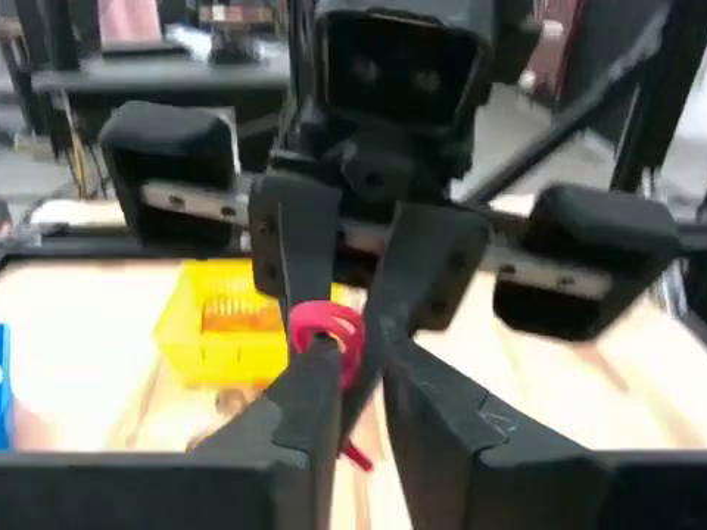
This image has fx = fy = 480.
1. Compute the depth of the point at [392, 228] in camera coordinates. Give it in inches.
5.8 in.
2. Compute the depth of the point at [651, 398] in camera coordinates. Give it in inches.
15.6 in.
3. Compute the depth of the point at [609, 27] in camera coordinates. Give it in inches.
134.9 in.
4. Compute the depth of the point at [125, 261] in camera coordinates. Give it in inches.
21.7 in.
